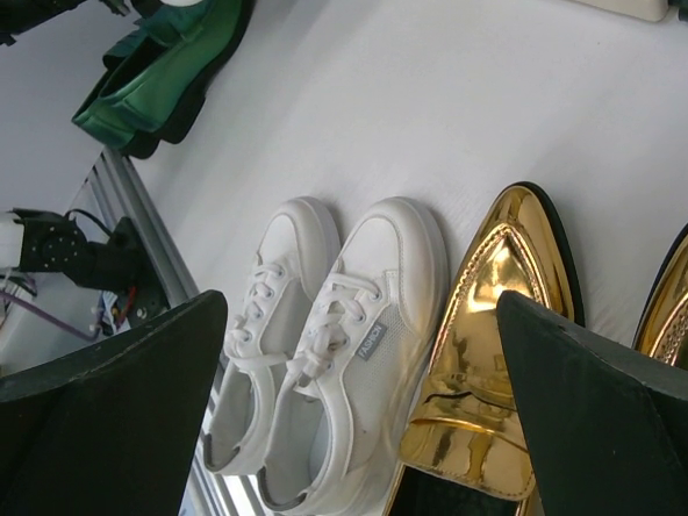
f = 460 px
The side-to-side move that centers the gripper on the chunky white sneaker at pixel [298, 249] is 0.058 metres left.
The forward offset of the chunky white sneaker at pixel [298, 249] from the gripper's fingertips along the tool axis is 0.162 metres.
